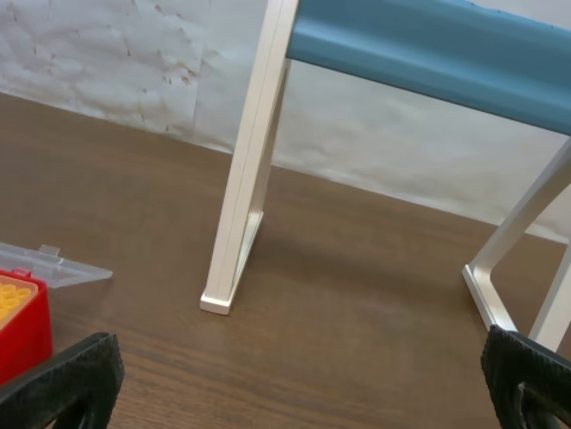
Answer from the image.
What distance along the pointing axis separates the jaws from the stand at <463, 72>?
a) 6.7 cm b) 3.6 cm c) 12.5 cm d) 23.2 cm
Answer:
d) 23.2 cm
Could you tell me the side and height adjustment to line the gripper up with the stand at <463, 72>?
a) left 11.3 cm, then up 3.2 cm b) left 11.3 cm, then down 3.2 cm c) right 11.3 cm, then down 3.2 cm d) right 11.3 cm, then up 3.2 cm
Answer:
d) right 11.3 cm, then up 3.2 cm
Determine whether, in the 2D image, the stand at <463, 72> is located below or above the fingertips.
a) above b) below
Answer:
a) above
